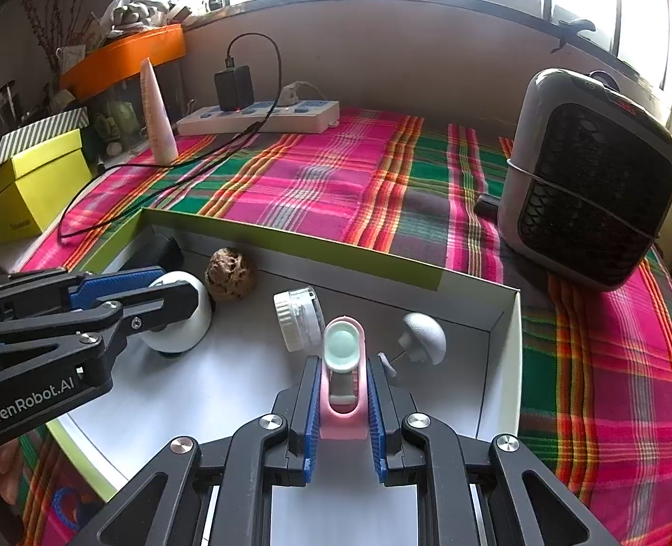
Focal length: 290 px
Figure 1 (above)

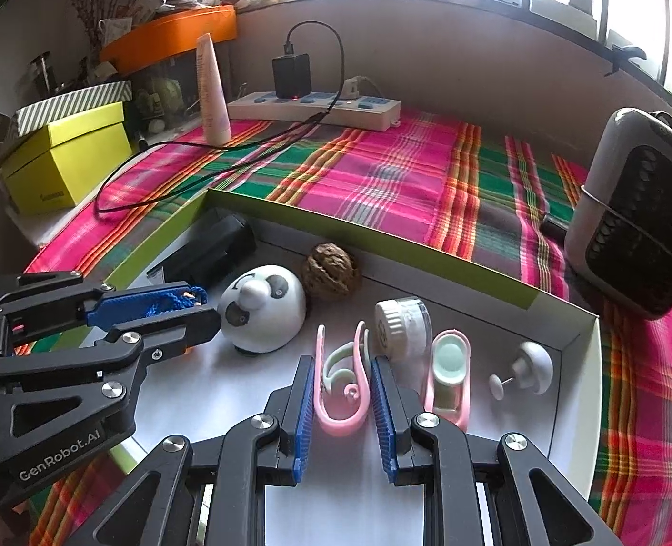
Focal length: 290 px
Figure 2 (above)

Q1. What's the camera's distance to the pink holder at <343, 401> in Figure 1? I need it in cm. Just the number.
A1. 10.0

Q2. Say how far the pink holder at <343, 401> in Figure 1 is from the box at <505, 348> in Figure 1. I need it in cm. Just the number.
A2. 7.3

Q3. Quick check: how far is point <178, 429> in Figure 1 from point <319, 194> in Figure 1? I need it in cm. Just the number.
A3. 19.0

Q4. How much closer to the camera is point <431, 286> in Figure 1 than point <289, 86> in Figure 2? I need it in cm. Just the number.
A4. 22.1

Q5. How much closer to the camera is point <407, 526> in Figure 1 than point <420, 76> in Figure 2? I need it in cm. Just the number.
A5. 30.2

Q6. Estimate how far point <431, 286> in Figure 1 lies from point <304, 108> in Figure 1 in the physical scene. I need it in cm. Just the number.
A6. 30.1

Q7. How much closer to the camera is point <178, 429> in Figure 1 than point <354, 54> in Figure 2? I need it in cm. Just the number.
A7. 28.7

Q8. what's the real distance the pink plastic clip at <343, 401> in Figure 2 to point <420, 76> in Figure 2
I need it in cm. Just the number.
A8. 47.8

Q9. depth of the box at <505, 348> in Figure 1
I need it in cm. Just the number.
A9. 10.8

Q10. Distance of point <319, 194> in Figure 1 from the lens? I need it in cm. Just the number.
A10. 22.8

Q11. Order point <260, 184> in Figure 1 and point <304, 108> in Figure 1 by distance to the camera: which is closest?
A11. point <260, 184> in Figure 1

